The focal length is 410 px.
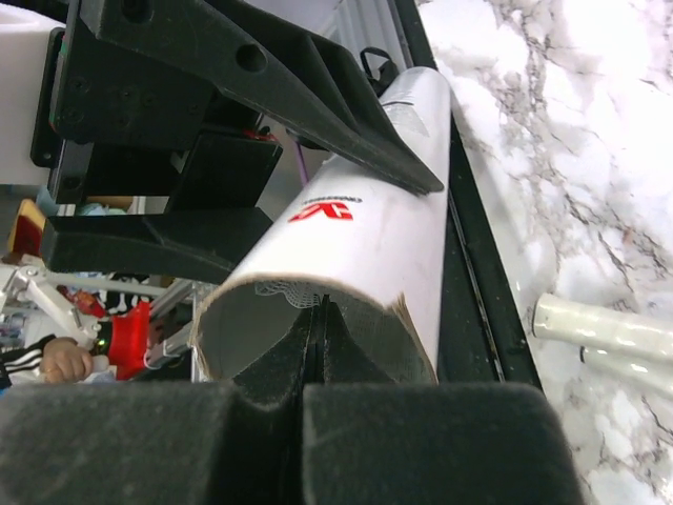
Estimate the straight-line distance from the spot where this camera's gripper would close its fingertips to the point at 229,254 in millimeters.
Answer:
53

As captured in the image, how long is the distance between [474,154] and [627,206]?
5.67 inches

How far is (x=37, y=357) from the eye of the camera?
0.952 m

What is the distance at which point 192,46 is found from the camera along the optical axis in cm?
12.1

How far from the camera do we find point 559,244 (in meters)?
0.318

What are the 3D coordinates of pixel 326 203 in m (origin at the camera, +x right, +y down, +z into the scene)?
(-0.004, -0.016, 0.130)

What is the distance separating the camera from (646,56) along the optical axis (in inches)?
11.72

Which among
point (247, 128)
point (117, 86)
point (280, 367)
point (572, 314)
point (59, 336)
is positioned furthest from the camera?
point (59, 336)

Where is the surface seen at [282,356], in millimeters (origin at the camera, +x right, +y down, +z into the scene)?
(-13, 23, 94)

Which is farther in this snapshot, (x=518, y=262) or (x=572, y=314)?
(x=518, y=262)

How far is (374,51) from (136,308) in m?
0.772

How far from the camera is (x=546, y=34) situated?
1.187 ft

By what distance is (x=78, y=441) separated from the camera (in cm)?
3.1

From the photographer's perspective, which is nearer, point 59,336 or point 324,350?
point 324,350

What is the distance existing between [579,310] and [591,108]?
0.170 metres

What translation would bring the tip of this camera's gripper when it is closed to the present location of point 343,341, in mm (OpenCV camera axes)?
(7, 2, -45)

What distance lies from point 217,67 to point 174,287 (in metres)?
0.793

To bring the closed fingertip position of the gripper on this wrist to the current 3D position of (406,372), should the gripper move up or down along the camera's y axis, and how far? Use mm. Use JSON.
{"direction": "down", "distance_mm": 18}

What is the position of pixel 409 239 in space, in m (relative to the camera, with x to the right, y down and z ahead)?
(0.021, -0.005, 0.126)

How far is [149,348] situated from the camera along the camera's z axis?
90.2 cm

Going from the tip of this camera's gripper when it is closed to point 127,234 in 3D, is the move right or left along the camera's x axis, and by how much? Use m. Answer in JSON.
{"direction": "left", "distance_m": 0.076}

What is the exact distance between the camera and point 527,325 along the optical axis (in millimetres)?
324

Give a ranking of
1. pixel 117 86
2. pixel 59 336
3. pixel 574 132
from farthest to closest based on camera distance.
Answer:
pixel 59 336, pixel 574 132, pixel 117 86

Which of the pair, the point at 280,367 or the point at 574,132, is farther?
the point at 574,132

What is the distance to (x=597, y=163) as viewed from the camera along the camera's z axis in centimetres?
30.8

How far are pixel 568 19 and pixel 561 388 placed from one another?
30.5 centimetres

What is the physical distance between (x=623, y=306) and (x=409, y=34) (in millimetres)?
394
